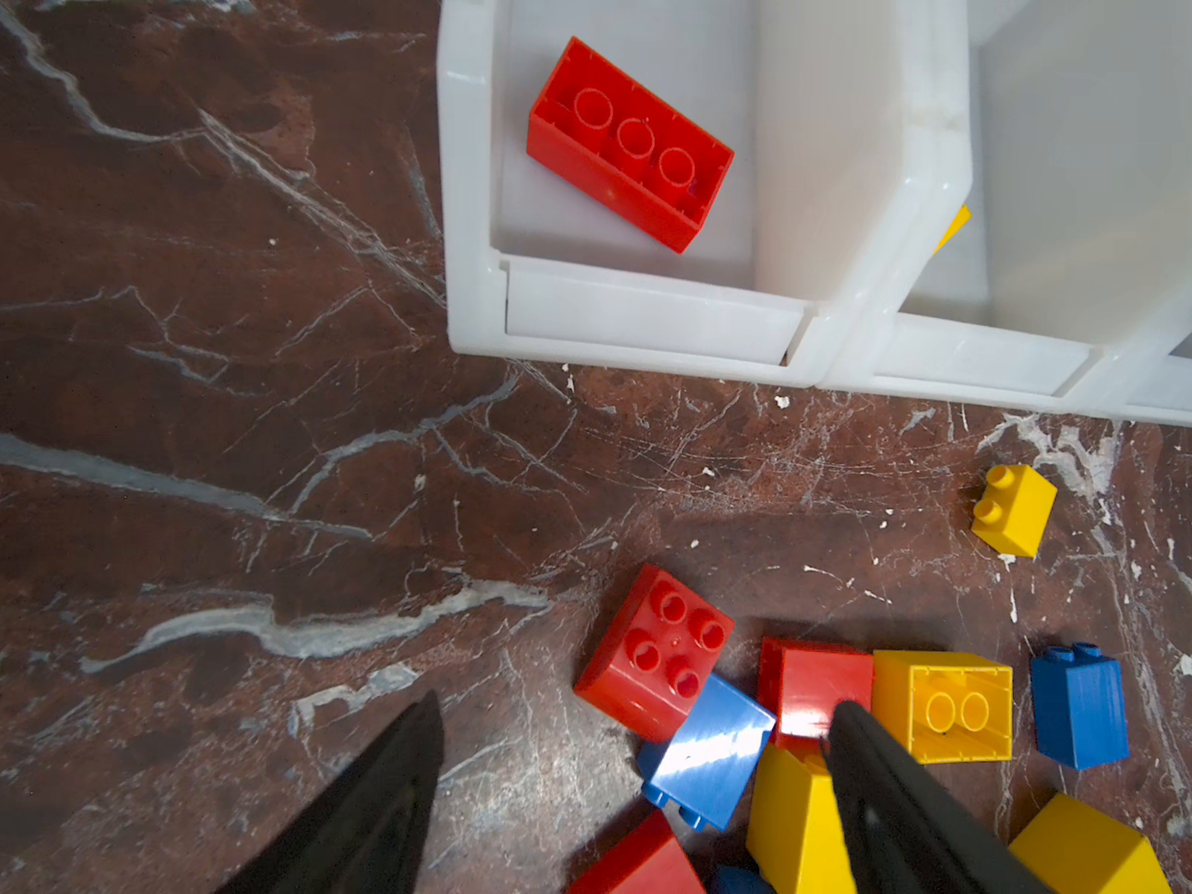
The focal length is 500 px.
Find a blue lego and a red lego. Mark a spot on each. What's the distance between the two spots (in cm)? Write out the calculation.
Blue lego: pixel (698, 771), depth ≈ 16.8 cm
Red lego: pixel (623, 147), depth ≈ 17.3 cm
Offset in the image plane ≈ 19.9 cm
Depth offset = 17.3 − 16.8 = 0.5 cm
Total distance = √(offset in the image plane² + depth offset²) = √(19.9² + 0.5²) = 19.9 cm
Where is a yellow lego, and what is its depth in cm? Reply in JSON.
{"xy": [1085, 854], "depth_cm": 20.1}
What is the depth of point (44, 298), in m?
0.143
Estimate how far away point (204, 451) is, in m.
0.150
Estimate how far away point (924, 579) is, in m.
0.215
